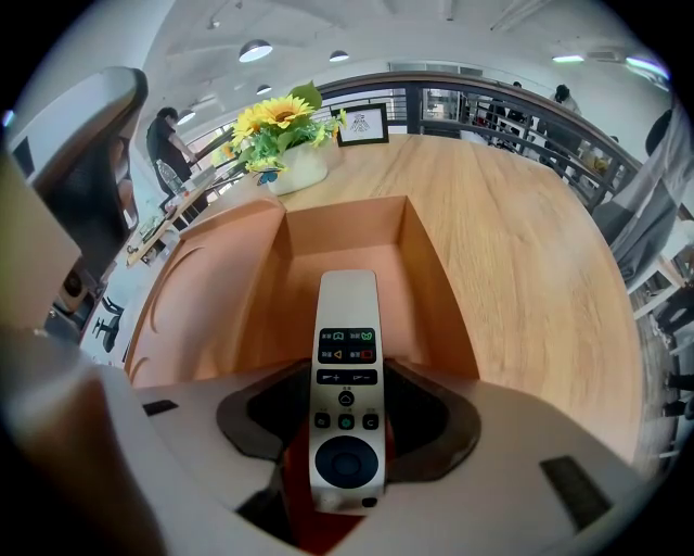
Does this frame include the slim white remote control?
yep
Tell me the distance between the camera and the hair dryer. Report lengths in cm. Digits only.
hair dryer not found
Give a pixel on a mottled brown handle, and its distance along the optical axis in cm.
not in this picture
